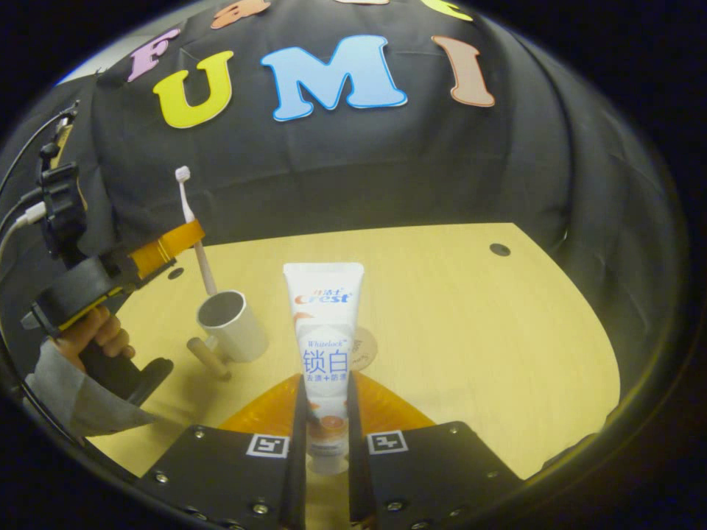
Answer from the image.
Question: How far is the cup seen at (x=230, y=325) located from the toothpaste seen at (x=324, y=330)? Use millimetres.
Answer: Just about 182 millimetres.

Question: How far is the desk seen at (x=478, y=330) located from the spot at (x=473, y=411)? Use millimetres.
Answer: Just about 138 millimetres.

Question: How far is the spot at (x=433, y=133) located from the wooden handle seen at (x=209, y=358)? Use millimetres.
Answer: Just about 702 millimetres.

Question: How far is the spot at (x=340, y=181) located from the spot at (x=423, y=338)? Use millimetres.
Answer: Just about 497 millimetres.

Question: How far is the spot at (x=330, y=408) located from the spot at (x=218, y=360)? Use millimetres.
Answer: Just about 187 millimetres.

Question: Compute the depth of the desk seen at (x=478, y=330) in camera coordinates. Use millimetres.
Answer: 302 millimetres or so.

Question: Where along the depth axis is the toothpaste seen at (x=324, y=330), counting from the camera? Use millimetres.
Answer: The camera is 110 millimetres from the toothpaste seen at (x=324, y=330).

